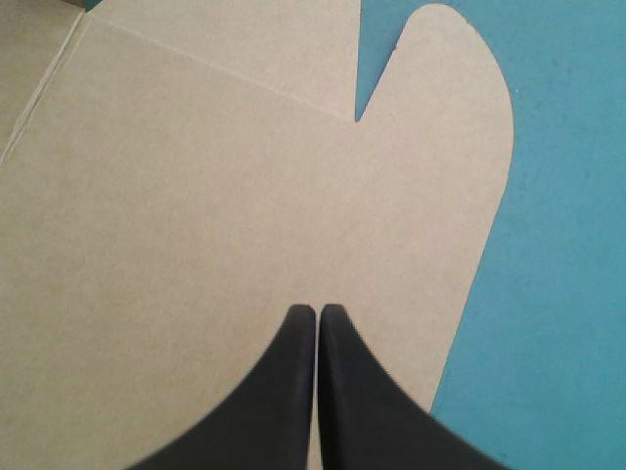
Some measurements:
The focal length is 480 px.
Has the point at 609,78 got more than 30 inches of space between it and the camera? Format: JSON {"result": false}
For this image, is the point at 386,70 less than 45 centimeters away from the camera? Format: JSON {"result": true}
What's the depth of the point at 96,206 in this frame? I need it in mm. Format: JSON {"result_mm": 284}
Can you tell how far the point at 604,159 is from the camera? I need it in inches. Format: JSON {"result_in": 12.3}
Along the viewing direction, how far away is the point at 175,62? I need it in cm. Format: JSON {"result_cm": 30.5}
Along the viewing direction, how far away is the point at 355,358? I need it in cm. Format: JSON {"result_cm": 9.1}
